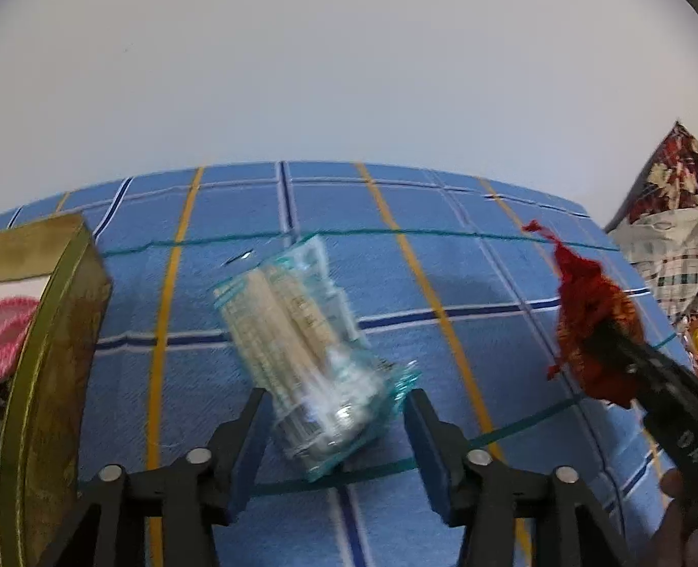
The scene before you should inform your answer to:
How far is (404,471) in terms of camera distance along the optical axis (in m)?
0.14

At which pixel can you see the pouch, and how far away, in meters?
(592,320), 0.145 meters

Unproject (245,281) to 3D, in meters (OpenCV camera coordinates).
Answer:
(-0.059, -0.001, 0.174)

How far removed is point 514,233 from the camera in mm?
335

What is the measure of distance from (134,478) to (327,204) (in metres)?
0.28

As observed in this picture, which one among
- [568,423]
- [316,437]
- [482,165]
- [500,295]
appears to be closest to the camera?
[316,437]

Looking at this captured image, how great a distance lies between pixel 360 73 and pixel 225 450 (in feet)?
1.11

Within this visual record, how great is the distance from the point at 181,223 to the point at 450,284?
0.24 metres

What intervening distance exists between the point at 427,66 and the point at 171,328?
0.35 metres

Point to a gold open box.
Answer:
[53,350]

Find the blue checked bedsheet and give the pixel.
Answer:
(434, 549)

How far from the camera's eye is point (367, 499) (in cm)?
12.8

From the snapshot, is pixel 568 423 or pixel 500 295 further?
pixel 500 295

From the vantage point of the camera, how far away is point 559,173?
0.40 metres

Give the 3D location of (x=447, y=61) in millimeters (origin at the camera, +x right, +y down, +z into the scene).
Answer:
(109, -248, 270)

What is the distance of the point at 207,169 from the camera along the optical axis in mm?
319

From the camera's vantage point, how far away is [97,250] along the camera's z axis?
161 millimetres

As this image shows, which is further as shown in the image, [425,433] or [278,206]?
[278,206]

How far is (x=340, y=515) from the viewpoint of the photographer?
0.12 m

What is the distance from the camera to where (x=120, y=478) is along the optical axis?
0.05 m
